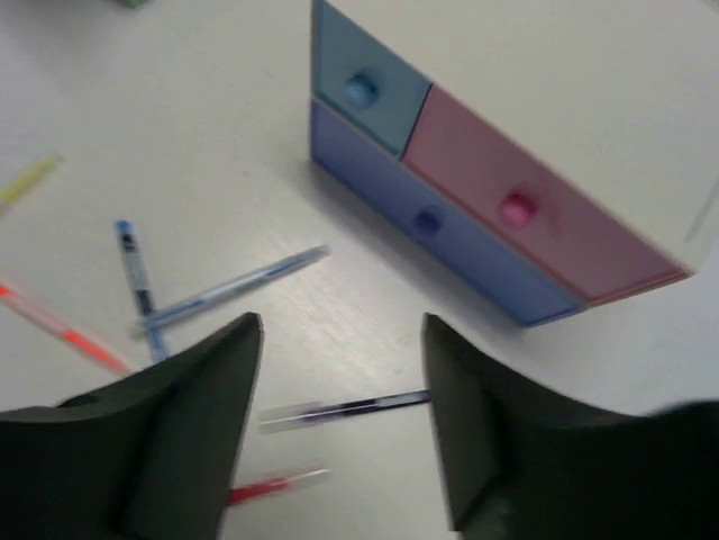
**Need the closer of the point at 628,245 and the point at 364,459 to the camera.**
Of the point at 628,245 and the point at 364,459, the one in front from the camera's view is the point at 628,245.

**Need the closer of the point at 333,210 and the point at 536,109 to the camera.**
Of the point at 333,210 and the point at 536,109, the one in front from the camera's view is the point at 536,109.

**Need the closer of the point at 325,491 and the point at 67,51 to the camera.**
Of the point at 325,491 and the point at 67,51, the one in front from the camera's view is the point at 325,491.

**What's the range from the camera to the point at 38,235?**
The estimated depth of the point at 38,235 from the camera is 32.4 cm.

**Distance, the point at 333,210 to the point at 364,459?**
The vector from the point at 333,210 to the point at 364,459 has a length of 19.1 cm.

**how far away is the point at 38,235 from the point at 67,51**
The 3D distance between the point at 67,51 and the point at 38,235 comes to 16.9 cm.

